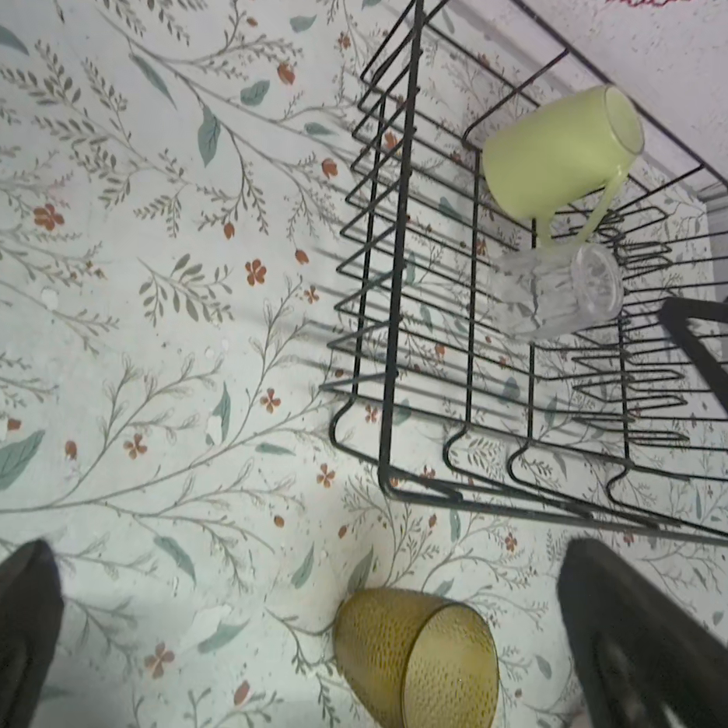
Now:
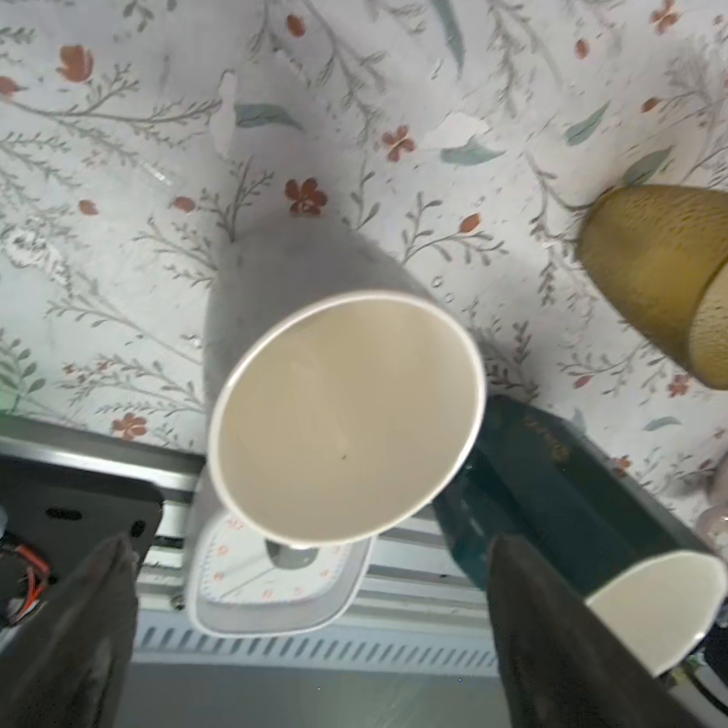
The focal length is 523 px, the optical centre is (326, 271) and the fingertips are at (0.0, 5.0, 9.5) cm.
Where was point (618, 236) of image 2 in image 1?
[352, 651]
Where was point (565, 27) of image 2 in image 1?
[261, 513]
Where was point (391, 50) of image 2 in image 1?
[135, 592]
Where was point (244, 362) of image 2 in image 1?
out of view
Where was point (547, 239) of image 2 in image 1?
[311, 669]
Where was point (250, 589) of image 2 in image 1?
out of view
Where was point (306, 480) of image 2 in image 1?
out of view
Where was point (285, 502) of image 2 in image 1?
out of view
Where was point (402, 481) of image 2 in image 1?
out of view
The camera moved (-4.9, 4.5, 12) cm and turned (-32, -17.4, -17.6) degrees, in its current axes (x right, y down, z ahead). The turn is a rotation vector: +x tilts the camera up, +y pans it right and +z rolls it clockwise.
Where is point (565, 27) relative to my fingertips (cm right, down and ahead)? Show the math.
In image 1: (261, 513)
Lens distortion: small, but non-square pixels can throw off triangulation
Depth by eye ≈ 22.0 cm
Right of the camera ≈ 10.1 cm
Down from the camera ≈ -9.6 cm
From the fingertips = (right, down, depth) - fingertips = (10.1, -9.6, 22.0) - (0.0, 5.0, 9.5) = (10.1, -14.6, 12.5) cm
Would closing now pinch that exact spot? no
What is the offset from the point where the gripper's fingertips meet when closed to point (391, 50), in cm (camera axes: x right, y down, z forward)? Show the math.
In image 1: (135, 592)
Lens distortion: small, but non-square pixels can throw off triangulation
Depth by eye ≈ 20.7 cm
Right of the camera ≈ 2.6 cm
Down from the camera ≈ -8.2 cm
From the fingertips = (right, down, depth) - fingertips = (2.6, -8.2, 20.7) - (0.0, 5.0, 9.5) = (2.6, -13.2, 11.2) cm
Would closing now pinch that exact spot? no
